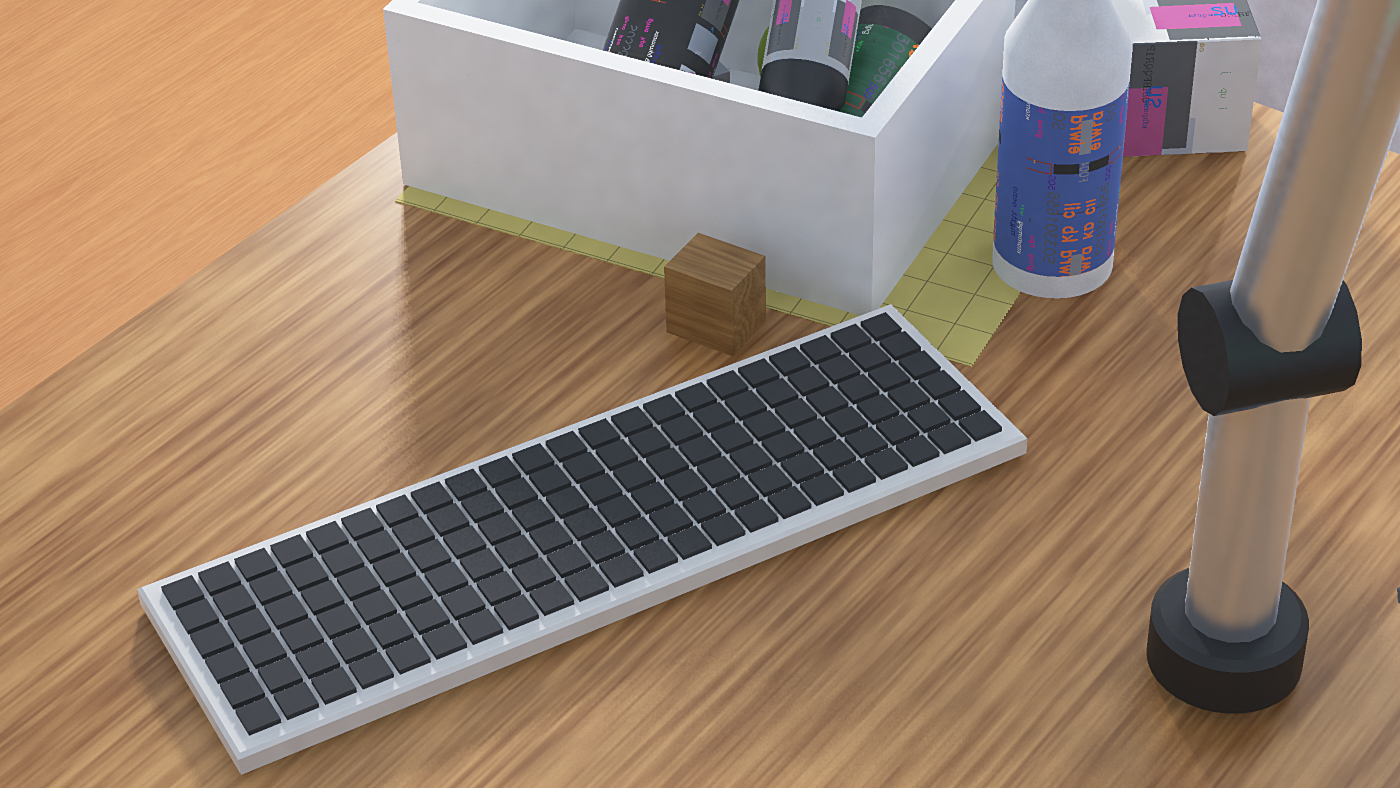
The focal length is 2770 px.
Between the keyboard near (x=568, y=533) and the spot at (x=433, y=188), what's closest to the camera? Answer in a sentence. Of the keyboard near (x=568, y=533) and the spot at (x=433, y=188), the camera is closer to the keyboard near (x=568, y=533).
How far does the spot at (x=878, y=317) lie from the point of view of this shot? Answer in a sentence. The photo places the spot at (x=878, y=317) at a depth of 1.49 m.
What is the distance between the camera and the spot at (x=925, y=215)? Answer in a sentence. The distance between the lens and the spot at (x=925, y=215) is 1.55 m.
Work out how far the block near (x=715, y=294) is from the camera's viewpoint. Answer in a sentence. The block near (x=715, y=294) has a depth from the camera of 1.47 m.
Estimate the true distance between the bottle near (x=810, y=51) and the keyboard near (x=568, y=533). Answer in a sentence. Going straight from the bottle near (x=810, y=51) to the keyboard near (x=568, y=533) covers 0.31 m.
Need depth of the spot at (x=831, y=174) from the camera. Answer in a sentence. The spot at (x=831, y=174) is at a depth of 1.47 m.
